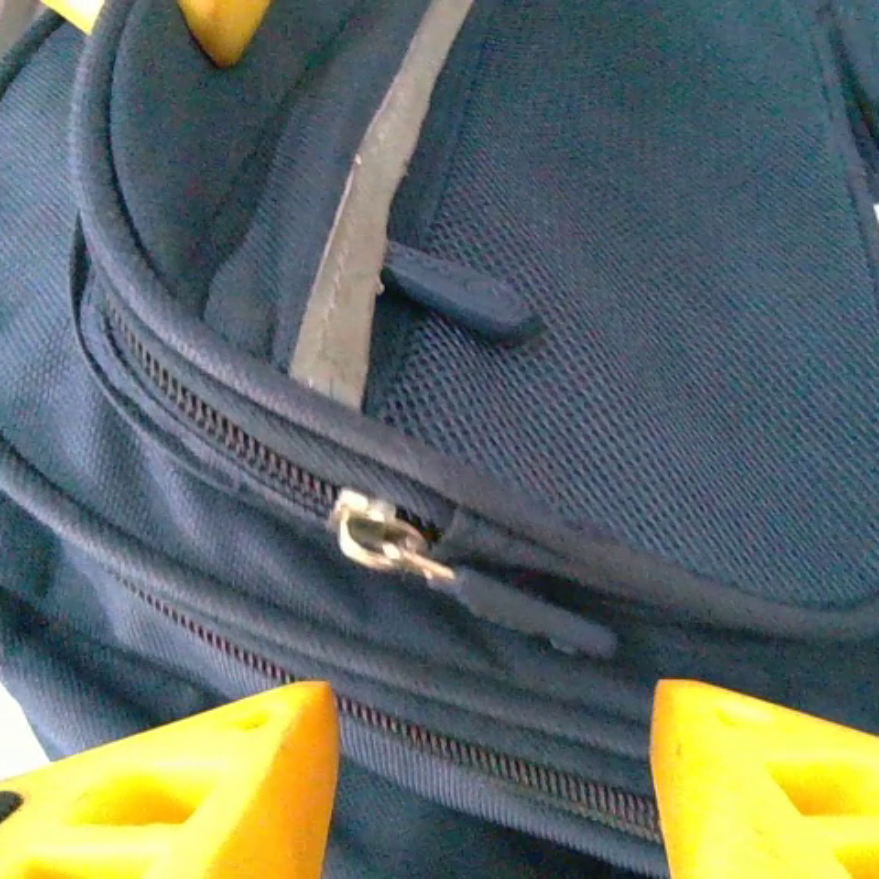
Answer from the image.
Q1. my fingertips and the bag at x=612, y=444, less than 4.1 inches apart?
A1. Yes.

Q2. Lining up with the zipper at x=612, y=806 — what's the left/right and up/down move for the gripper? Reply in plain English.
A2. I'd say 0.7 inches right and 1.1 inches down.

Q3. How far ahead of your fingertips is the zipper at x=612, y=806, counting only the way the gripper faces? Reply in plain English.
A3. Approx. 0.4 inches.

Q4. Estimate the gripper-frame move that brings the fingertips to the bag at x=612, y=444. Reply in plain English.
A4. Move 0.8 inches right, 0.8 inches up and 1.5 inches forward.

